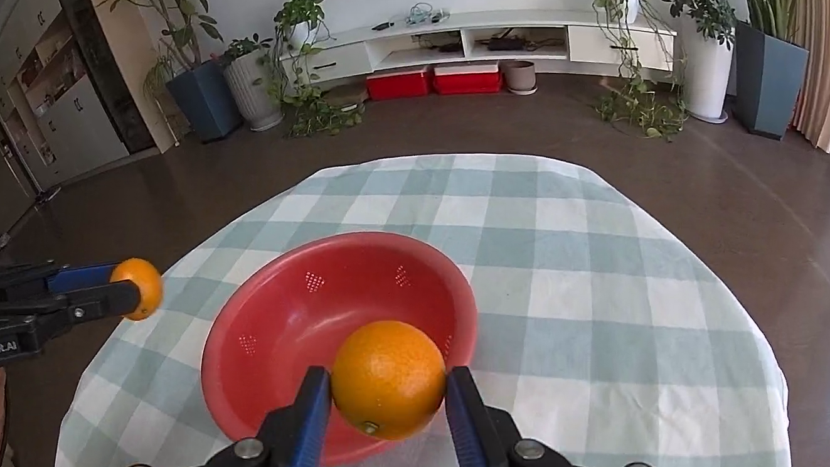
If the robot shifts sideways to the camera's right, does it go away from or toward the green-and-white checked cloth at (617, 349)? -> toward
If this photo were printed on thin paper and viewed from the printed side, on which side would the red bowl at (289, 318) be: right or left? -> left
